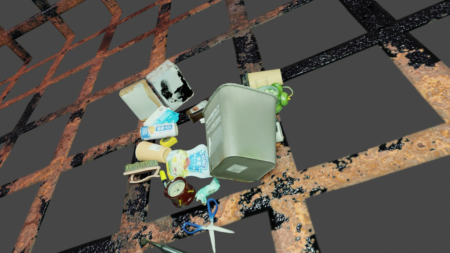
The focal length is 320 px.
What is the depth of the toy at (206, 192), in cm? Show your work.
Edge pixels: (217, 178), (197, 201)
Physical span parallel to the image plane ≈ 9.1 cm
Span in pixels = √((217 − 197)² + (201 − 178)²) = 30 px
Depth = focal length × physical span ÷ span in pixels = 320 × 9.1 ÷ 30 = 97.1 cm
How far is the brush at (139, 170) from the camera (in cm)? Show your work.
Edge pixels: (123, 175), (160, 166)
Physical span parallel to the image plane ≈ 13.3 cm
Span in pixels = √((160 − 123)² + (175 − 166)²) = 38 px
Depth = focal length × physical span ÷ span in pixels = 320 × 13.3 ÷ 38 = 112.0 cm
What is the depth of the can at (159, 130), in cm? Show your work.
Edge pixels: (139, 134), (177, 128)
Physical span parallel to the image plane ≈ 14.5 cm
Span in pixels = √((177 − 139)² + (134 − 128)²) = 38 px
Depth = focal length × physical span ÷ span in pixels = 320 × 14.5 ÷ 38 = 122.1 cm
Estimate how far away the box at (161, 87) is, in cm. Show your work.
Edge pixels: (130, 109), (183, 75)
Physical span parallel to the image plane ≈ 26.5 cm
Span in pixels = √((183 − 130)² + (109 − 75)²) = 63 px
Depth = focal length × physical span ÷ span in pixels = 320 × 26.5 ÷ 63 = 134.6 cm
